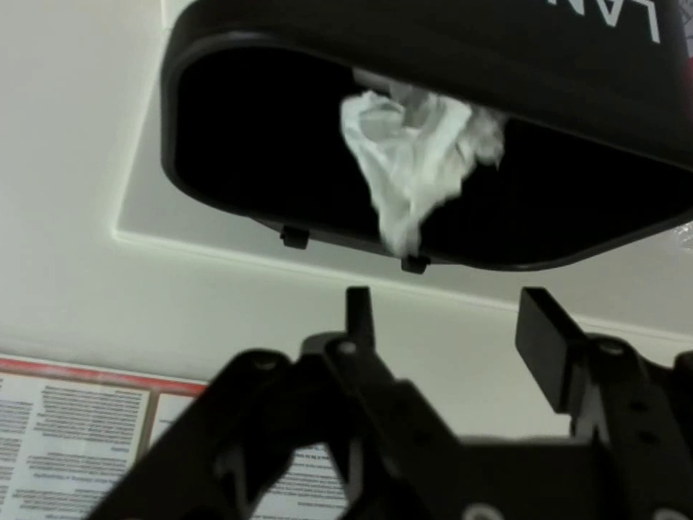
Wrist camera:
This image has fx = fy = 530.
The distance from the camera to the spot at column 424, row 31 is 0.135 m.
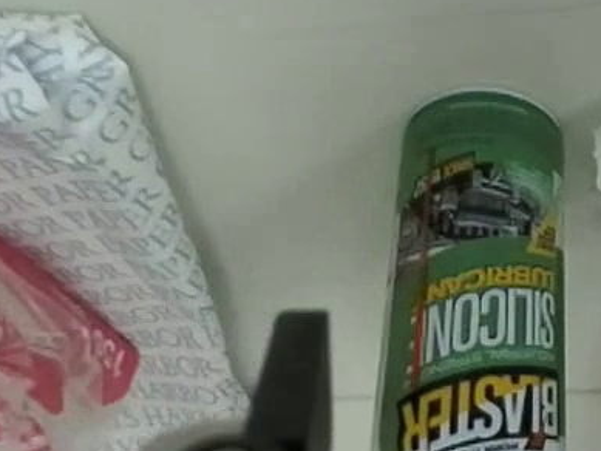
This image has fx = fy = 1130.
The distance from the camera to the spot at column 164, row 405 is 0.578 m.
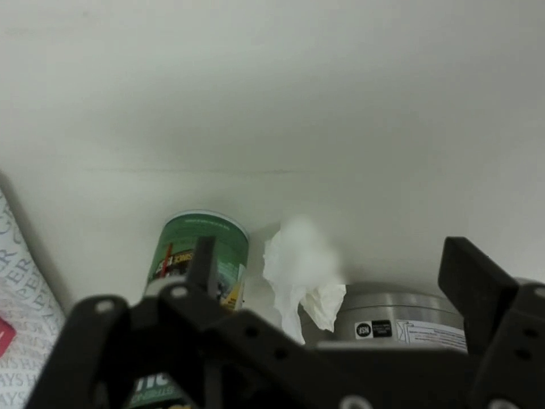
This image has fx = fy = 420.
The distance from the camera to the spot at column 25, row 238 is 0.315 m.
